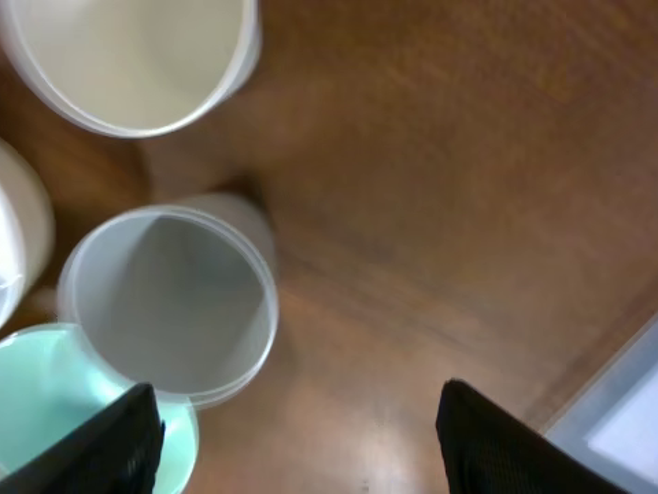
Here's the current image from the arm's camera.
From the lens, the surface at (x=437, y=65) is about 8.3 inches away.
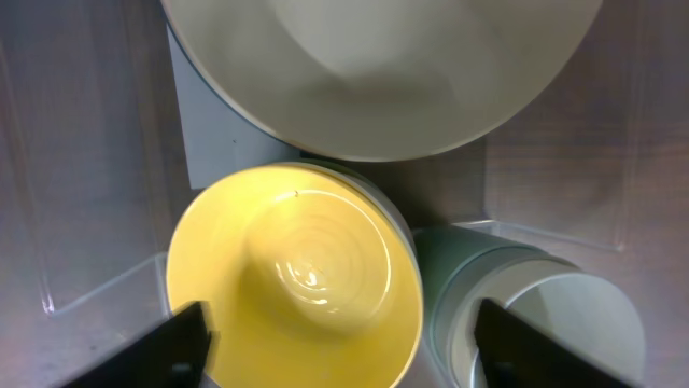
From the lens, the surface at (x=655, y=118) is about 10.8 inches away.
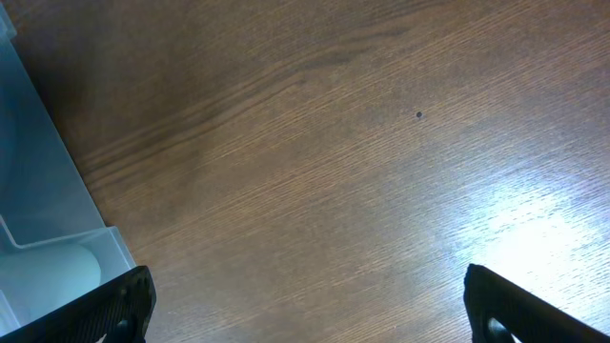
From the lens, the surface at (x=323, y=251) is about 11.3 inches away.
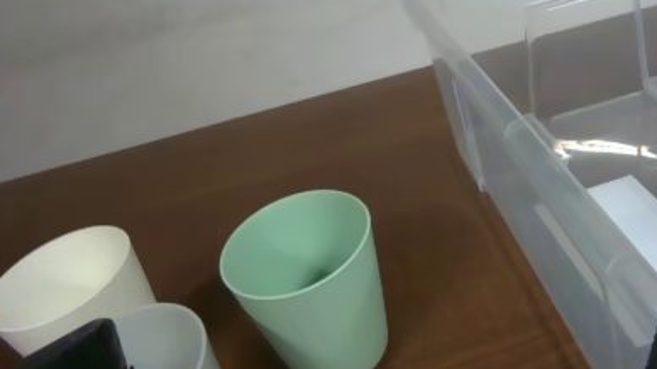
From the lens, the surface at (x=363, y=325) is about 10.8 inches away.
